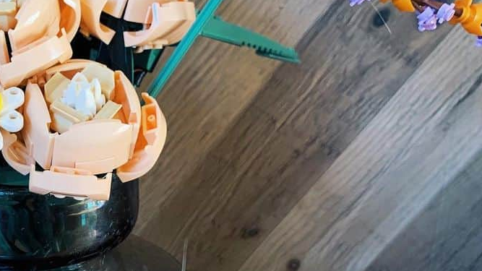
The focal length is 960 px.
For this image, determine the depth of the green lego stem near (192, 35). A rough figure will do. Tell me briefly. That's 47 cm.
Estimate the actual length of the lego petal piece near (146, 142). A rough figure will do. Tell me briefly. About 4 cm, I think.
